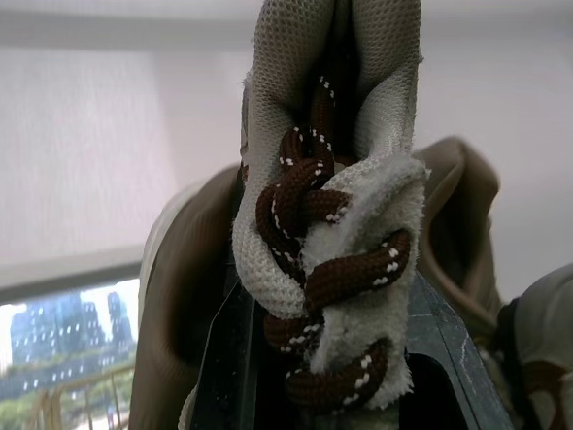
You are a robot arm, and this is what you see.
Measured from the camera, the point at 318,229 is 63 mm away.
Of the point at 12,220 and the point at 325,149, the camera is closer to the point at 325,149.
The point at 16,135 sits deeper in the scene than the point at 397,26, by 738 mm.
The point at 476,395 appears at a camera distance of 58 mm.
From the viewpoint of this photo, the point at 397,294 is 61 mm away.
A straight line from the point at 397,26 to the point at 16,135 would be 962 mm long.
